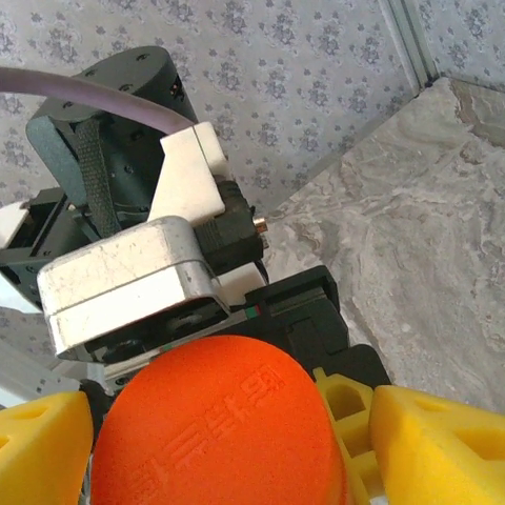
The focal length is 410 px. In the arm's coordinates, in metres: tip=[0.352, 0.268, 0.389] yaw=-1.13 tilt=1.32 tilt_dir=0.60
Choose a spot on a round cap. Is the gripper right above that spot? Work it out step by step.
Round cap: pixel (223, 421)
Where the gripper would land: (231, 408)
Offset right in the image ≈ 0.005 m
Offset up in the image ≈ -0.008 m
Image right, in the arm's axes = (cos(yaw), sin(yaw)) = (cos(-1.13), sin(-1.13)) = (0.427, -0.904)
Image up, in the arm's axes = (-sin(yaw), cos(yaw)) = (0.904, 0.427)
Move = offset right × image right + offset up × image up = 0.005 × (0.427, -0.904) + (-0.008) × (0.904, 0.427) = (-0.005, -0.008) m
New position = tip + move = (0.352, 0.268) + (-0.005, -0.008) = (0.347, 0.260) m
Length of the move = √((-0.005)² + (-0.008)²) = 0.009 m
Lined up (within 0.02 m)? 0.009 < 0.02, so yes
